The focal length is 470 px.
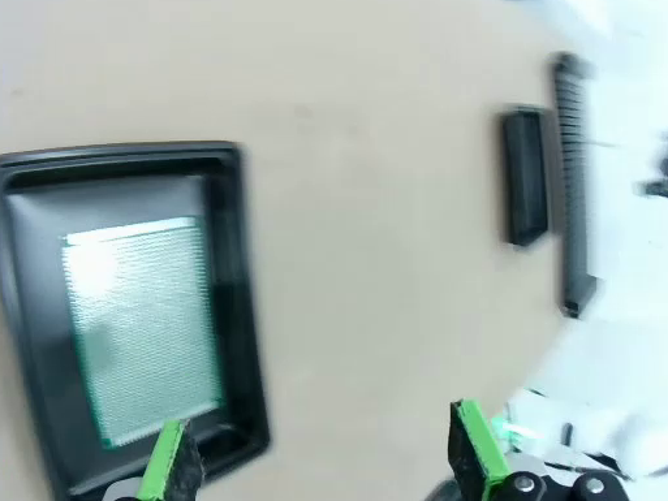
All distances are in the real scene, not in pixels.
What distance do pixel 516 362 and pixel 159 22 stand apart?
2.049 feet

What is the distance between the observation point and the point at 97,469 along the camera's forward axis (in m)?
0.214

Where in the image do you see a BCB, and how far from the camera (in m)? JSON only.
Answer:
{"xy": [142, 331], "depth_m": 0.239}

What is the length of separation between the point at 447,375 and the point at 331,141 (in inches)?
11.45

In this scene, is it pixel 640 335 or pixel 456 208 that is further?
pixel 640 335

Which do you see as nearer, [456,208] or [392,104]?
[392,104]

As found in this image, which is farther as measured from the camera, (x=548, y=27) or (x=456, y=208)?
(x=548, y=27)

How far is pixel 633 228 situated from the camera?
1.653 m

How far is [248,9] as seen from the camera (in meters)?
0.278

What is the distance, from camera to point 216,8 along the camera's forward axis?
26.1 cm

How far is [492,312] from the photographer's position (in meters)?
0.568

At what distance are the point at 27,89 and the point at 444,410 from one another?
1.574 ft

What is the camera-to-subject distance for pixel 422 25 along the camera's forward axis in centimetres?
42.3

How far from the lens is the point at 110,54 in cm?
21.6

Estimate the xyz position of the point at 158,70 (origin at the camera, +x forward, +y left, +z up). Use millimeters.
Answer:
(238, 98, 101)

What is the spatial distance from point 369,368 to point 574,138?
0.633 m

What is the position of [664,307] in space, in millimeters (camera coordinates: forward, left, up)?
(1613, -1379, -219)

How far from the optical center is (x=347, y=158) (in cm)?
35.3
